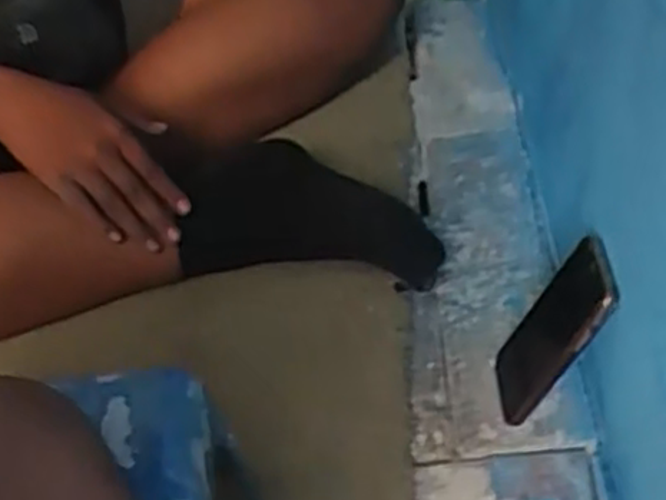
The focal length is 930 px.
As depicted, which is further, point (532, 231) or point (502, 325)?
point (532, 231)

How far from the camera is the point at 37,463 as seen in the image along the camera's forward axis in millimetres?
438

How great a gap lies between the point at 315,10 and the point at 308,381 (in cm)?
43.2

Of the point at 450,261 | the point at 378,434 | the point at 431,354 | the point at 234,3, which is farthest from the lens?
the point at 234,3

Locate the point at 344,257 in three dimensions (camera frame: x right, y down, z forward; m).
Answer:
(0.011, 0.007, 0.870)

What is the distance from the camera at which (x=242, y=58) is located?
95.8 centimetres

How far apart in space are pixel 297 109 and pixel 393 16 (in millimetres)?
154

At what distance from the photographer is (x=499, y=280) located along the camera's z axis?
84.5 centimetres

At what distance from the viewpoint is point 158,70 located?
3.183ft

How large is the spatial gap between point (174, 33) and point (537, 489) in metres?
0.574

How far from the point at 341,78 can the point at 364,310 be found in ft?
1.083

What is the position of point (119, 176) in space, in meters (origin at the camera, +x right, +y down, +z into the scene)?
(-0.184, -0.063, 0.806)

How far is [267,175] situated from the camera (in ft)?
2.872

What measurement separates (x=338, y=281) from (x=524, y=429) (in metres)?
0.225

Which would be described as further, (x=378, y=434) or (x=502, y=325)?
(x=502, y=325)

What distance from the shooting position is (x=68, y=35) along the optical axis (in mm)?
936

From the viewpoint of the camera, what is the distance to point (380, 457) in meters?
0.697

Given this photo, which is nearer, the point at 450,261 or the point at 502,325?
the point at 502,325

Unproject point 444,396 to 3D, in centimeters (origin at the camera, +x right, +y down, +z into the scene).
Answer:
(9.1, 11.8, 75.7)

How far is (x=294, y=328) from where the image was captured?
32.10 inches

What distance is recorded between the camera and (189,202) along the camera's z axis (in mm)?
857

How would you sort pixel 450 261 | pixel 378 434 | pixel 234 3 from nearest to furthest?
pixel 378 434 → pixel 450 261 → pixel 234 3

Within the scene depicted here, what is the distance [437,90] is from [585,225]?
0.410 m
